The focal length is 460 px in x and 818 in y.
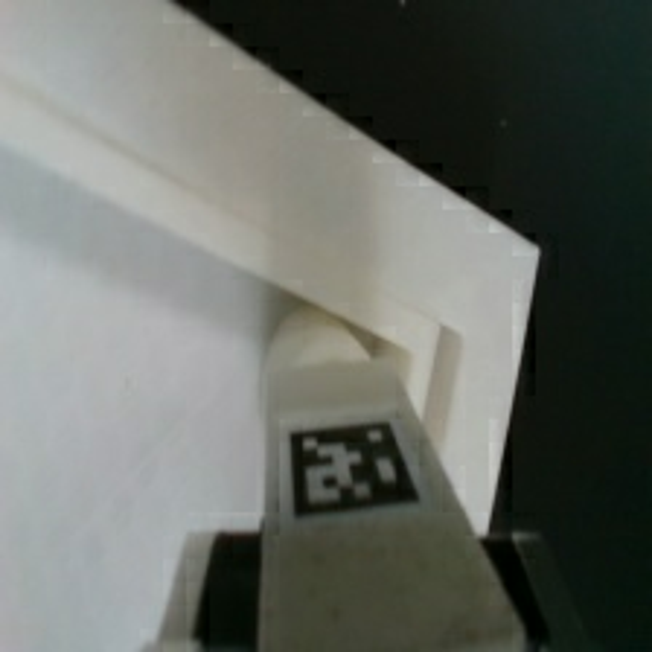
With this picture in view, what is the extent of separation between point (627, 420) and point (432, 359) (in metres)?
0.109

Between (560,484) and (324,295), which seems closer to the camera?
(324,295)

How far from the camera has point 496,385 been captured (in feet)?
0.447

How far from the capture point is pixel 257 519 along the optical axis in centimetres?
14.8

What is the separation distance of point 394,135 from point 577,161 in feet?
0.235

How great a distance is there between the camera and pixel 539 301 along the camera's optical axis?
0.170 metres

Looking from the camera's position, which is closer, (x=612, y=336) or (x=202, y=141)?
(x=202, y=141)

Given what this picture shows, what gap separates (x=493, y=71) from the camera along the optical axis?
0.507ft

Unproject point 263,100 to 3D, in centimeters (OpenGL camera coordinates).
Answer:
(-1.6, 2.9, -10.9)

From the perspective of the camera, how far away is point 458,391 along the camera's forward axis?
13.3 centimetres

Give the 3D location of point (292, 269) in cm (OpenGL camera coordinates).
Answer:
(-1.0, 0.7, -11.6)

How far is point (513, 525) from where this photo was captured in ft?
0.585

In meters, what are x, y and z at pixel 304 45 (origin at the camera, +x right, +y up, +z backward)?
(-0.008, 0.046, -0.138)

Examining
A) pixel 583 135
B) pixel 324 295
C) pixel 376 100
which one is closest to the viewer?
pixel 324 295

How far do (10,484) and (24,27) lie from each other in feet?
0.240

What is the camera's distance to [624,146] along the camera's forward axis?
0.172m

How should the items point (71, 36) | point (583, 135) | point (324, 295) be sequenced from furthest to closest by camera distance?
point (583, 135), point (324, 295), point (71, 36)

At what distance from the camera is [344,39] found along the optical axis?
0.461ft

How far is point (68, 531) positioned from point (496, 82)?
0.155m

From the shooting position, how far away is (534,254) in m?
0.135

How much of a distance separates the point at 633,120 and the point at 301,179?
0.135 metres

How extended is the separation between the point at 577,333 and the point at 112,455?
16.4cm

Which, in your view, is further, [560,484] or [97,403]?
[560,484]
